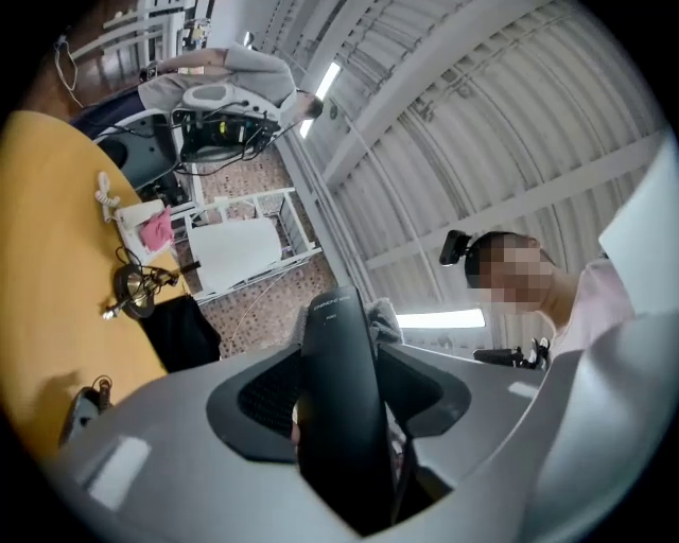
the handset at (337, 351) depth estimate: 4.1 inches
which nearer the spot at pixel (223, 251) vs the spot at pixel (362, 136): the spot at pixel (223, 251)
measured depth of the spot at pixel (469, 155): 46.2 inches
